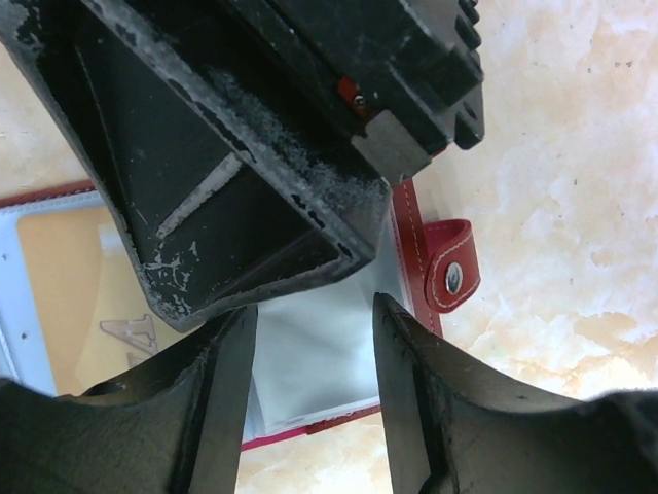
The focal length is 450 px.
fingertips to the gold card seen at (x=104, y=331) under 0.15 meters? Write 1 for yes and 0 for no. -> 1
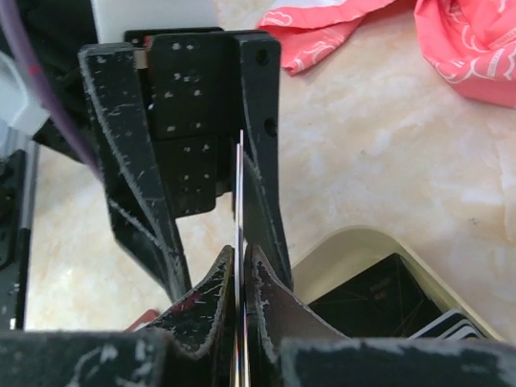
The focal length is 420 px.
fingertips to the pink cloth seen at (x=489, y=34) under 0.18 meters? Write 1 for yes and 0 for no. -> 0
